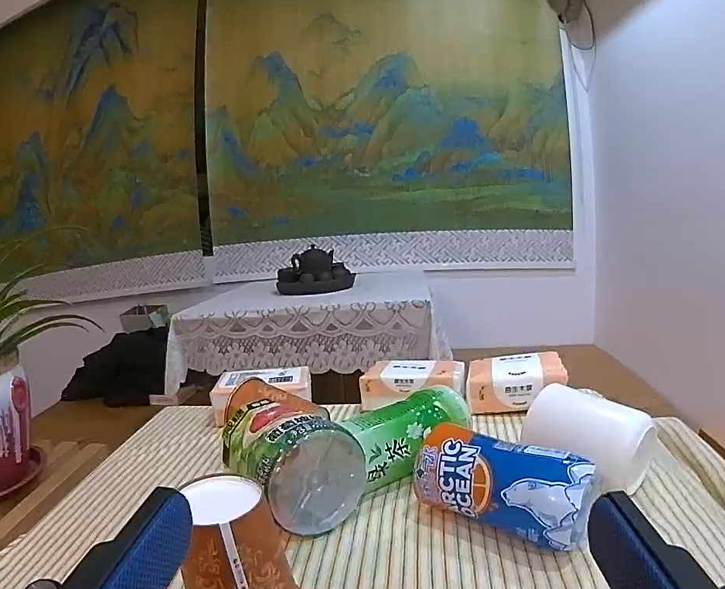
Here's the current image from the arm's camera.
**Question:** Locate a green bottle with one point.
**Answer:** <308, 460>

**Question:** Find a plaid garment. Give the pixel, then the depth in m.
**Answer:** I can't spot any plaid garment.

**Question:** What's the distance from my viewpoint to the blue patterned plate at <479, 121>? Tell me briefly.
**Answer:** I can't find the blue patterned plate in this picture.

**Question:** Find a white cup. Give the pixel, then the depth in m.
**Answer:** <590, 433>, 0.31m

